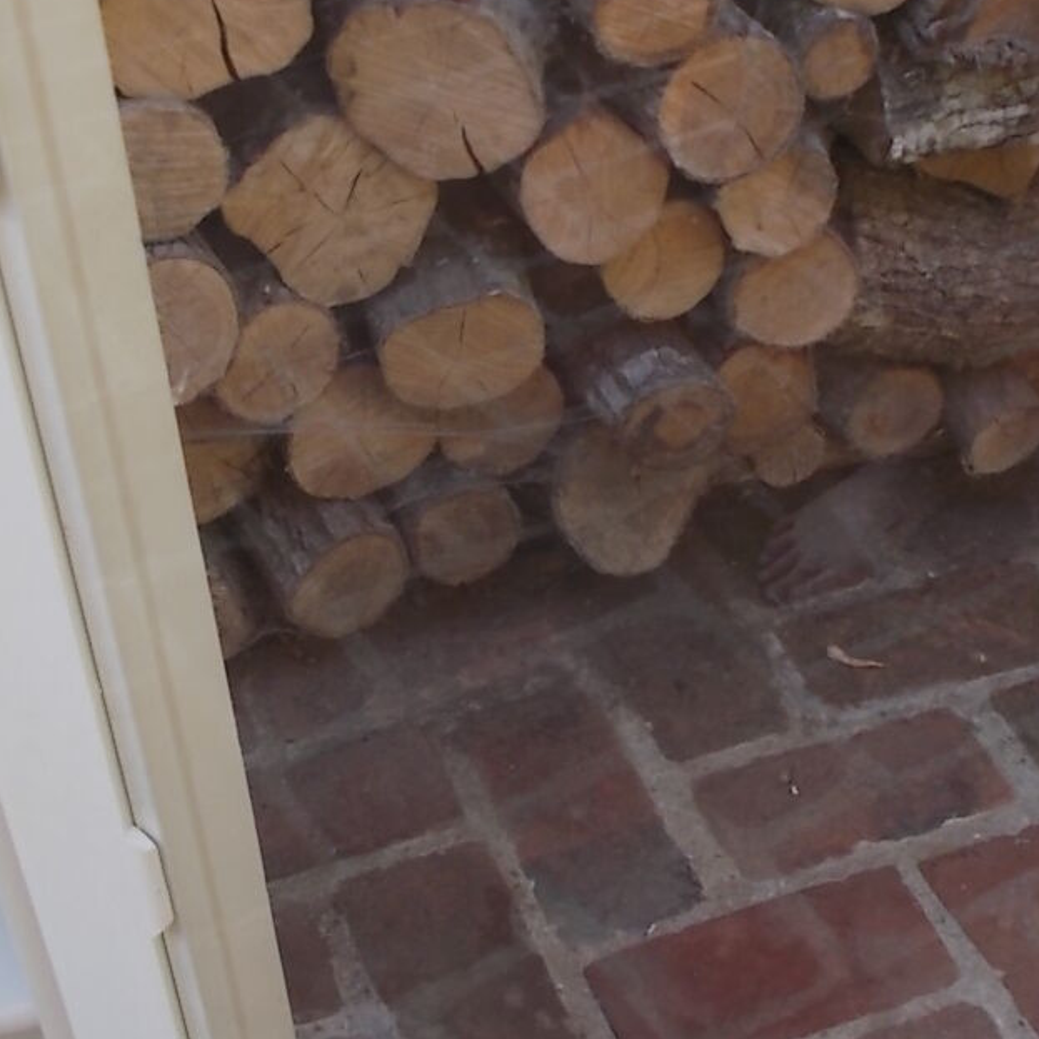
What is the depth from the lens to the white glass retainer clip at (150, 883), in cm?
64.7
